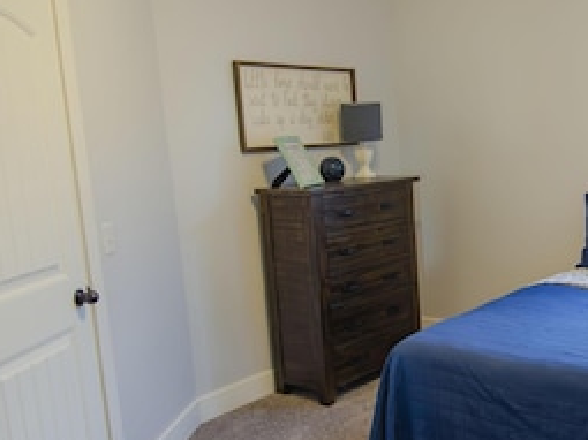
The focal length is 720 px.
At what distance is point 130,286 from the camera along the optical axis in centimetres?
315

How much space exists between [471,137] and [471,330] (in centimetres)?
205

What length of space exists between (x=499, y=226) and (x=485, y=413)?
2169 mm

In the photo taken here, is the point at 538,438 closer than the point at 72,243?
Yes

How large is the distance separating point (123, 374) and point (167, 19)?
168cm

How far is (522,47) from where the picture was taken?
4094 millimetres

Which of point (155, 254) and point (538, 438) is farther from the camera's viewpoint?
point (155, 254)

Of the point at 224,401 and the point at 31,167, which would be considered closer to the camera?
the point at 31,167

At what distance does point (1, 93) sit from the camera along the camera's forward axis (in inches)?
94.0

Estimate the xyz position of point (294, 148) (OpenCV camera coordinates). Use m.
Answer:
(0.02, -0.38, 3.94)

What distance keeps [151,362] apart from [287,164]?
1.27 metres

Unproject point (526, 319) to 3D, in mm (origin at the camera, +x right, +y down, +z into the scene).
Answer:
(929, 395, 2725)

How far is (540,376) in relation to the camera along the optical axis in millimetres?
2226

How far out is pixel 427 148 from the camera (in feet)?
15.3

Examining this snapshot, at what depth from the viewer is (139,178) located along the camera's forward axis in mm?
3278

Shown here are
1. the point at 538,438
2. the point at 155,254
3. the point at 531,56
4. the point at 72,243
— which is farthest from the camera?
the point at 531,56

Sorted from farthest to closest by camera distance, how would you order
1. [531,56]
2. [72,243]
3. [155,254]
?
[531,56], [155,254], [72,243]

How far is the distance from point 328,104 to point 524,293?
176cm

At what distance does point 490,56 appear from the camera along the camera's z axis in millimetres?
4255

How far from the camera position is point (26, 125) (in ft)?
8.20

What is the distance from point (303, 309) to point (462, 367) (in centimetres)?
146

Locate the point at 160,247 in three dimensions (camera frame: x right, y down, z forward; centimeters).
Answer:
(-59, 13, 344)

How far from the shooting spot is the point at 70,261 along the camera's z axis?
2682 mm
